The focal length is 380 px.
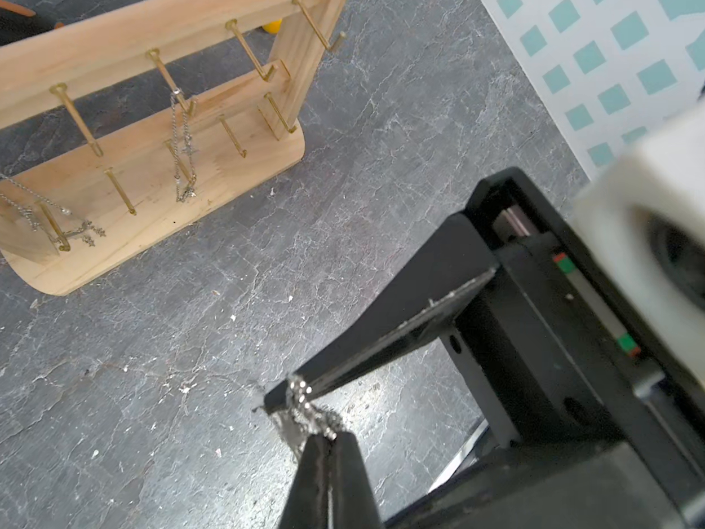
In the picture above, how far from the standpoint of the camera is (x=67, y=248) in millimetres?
212

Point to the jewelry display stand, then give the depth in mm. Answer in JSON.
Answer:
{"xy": [147, 36], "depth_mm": 151}

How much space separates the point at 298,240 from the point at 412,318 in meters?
0.253

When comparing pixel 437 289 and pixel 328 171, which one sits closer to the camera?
pixel 437 289

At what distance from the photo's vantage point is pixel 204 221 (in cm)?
32.5

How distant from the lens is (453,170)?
44.1 centimetres

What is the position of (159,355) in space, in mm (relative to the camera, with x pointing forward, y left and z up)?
(298, 156, -68)

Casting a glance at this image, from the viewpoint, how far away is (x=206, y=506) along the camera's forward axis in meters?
0.300

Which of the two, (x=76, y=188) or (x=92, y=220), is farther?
(x=92, y=220)

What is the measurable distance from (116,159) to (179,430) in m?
0.199

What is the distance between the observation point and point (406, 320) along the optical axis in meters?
0.115

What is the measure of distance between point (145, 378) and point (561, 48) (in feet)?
2.018

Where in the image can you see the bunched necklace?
(304, 413)

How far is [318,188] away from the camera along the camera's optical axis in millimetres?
372

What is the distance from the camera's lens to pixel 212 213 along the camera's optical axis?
0.328 meters

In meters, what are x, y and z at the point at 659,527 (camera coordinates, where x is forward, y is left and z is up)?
(0.093, -0.069, -0.056)

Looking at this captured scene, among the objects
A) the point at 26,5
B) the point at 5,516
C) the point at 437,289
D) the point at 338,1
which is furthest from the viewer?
the point at 26,5

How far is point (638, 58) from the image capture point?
46.5 cm
